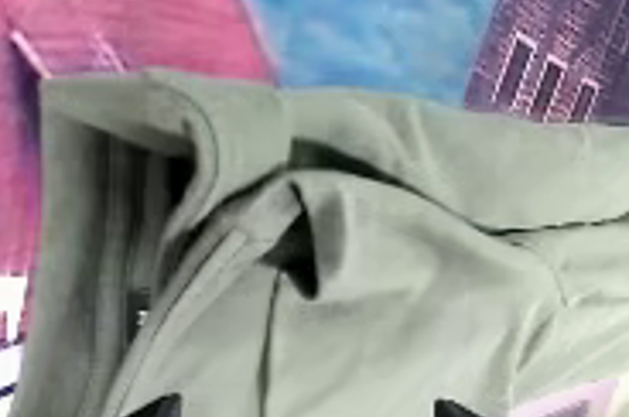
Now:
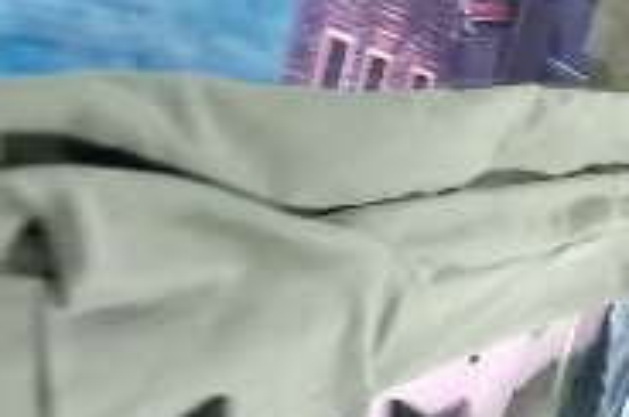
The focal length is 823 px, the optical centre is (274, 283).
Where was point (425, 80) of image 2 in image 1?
[592, 91]
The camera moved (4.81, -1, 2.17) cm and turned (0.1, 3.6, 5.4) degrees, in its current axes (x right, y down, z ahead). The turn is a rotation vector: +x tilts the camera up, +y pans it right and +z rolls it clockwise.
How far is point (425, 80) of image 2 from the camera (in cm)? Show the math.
Match in image 1: (592, 91)
Lens distortion: small
With the camera's turn undone = (592, 91) rotated by (-0.1, -3.6, -5.4) degrees = (515, 71)
Shift in x = 515 - 425 = 90 px
Pixels from centre = 515 - 274 = 241 px
Depth = (focal length × move right - pixels from centre × move ahead) / shift = (823 × 4.81 - 241 × 2.17) / 90 = (3958.63 - 522.97) / 90 = 3435.66 / 90 = 38.2 cm
